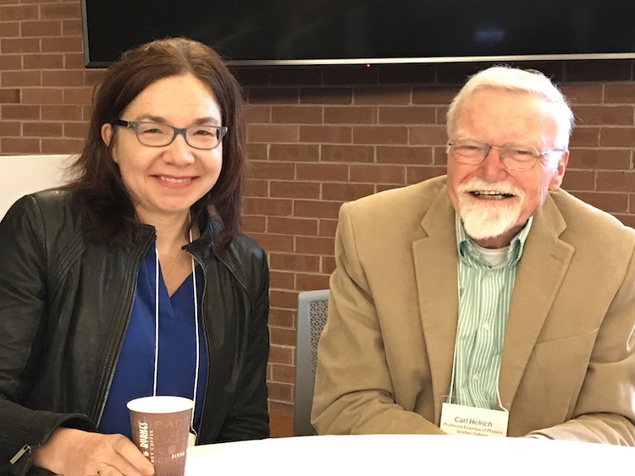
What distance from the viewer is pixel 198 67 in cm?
192

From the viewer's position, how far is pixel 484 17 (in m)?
3.41

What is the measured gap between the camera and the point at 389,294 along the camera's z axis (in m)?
1.95

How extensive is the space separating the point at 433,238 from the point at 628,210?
179 centimetres

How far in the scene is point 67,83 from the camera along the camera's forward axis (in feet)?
14.3

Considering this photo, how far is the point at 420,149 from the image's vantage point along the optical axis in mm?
3707

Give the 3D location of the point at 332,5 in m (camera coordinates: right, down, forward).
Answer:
(0.07, -1.07, 3.63)

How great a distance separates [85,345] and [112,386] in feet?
0.37

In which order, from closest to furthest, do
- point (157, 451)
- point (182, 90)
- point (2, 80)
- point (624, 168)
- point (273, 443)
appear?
point (157, 451)
point (273, 443)
point (182, 90)
point (624, 168)
point (2, 80)

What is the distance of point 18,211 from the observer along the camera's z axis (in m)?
1.82

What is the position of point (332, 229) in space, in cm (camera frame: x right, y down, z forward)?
(7, -4, 392)

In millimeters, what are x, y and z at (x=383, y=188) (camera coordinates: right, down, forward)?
(316, -236, 3801)

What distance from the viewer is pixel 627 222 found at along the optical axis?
345 centimetres

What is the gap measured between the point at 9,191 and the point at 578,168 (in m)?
2.38

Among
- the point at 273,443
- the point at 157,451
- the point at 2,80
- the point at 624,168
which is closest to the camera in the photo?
the point at 157,451

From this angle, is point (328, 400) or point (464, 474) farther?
point (328, 400)

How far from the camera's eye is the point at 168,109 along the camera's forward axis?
72.6 inches

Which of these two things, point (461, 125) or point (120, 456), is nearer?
point (120, 456)

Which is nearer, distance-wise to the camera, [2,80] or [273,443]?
[273,443]

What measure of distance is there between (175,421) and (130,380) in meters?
0.77

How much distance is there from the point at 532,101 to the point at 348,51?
1.81 metres

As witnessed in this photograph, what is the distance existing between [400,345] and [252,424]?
0.44m

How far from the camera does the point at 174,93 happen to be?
186 centimetres
